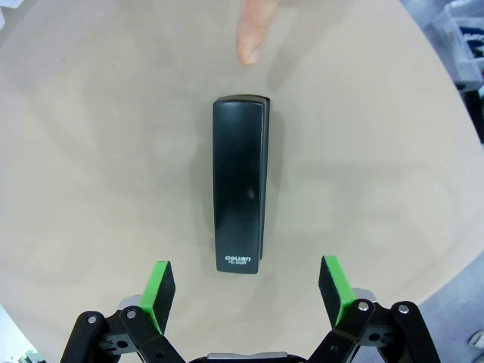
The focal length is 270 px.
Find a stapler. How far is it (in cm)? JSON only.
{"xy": [240, 193], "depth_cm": 15.4}
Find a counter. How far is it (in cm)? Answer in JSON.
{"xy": [91, 151], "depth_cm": 20.7}
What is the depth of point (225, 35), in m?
0.18
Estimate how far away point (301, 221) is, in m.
0.20
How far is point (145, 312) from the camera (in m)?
0.10
